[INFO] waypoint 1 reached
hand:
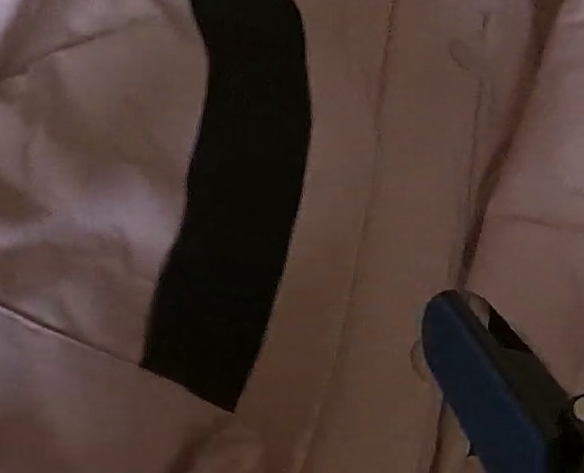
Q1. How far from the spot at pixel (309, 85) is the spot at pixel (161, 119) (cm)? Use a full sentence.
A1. The direct distance between the spot at pixel (161, 119) and the spot at pixel (309, 85) works out to 6.4 centimeters.

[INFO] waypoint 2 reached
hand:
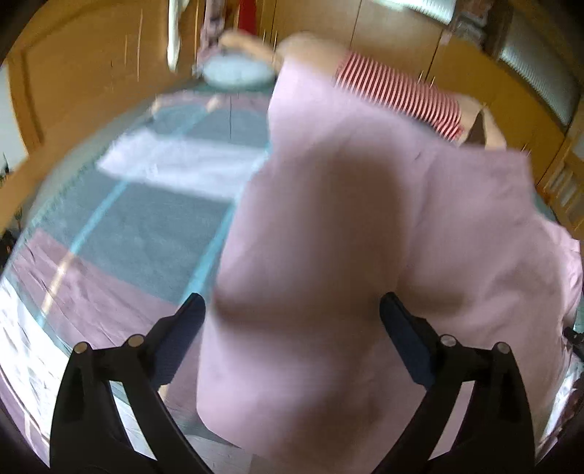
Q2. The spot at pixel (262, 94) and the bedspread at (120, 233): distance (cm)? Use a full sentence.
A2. The real-world distance between the spot at pixel (262, 94) and the bedspread at (120, 233) is approximately 54.2 centimeters.

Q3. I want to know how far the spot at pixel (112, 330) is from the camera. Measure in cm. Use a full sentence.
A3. The spot at pixel (112, 330) is at a depth of 16.0 centimeters.

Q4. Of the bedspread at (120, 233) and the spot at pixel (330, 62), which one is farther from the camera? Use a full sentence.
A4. Of the spot at pixel (330, 62) and the bedspread at (120, 233), the one with the larger depth is the spot at pixel (330, 62).

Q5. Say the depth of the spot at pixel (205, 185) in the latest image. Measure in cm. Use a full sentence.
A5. The camera is separated from the spot at pixel (205, 185) in the latest image by 30.3 centimeters.

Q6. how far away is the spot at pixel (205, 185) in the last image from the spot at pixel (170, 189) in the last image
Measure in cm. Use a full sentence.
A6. The real-world distance between the spot at pixel (170, 189) in the last image and the spot at pixel (205, 185) in the last image is approximately 5.5 centimeters.

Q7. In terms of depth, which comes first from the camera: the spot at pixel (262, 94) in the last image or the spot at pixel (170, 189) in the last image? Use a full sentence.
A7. Of the spot at pixel (262, 94) in the last image and the spot at pixel (170, 189) in the last image, the lower depth value goes to the spot at pixel (170, 189) in the last image.

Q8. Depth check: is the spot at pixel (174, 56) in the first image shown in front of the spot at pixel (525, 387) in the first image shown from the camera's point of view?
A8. nope

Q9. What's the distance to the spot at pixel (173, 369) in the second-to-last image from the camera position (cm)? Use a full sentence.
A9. Looking through the camera, the spot at pixel (173, 369) in the second-to-last image is about 15.5 centimeters away.

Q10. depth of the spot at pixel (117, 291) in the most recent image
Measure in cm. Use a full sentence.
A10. The spot at pixel (117, 291) in the most recent image appears at a camera distance of 18.5 centimeters.

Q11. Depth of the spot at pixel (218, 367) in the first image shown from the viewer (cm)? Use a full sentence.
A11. The range from the camera to the spot at pixel (218, 367) in the first image shown is 16.4 centimeters.

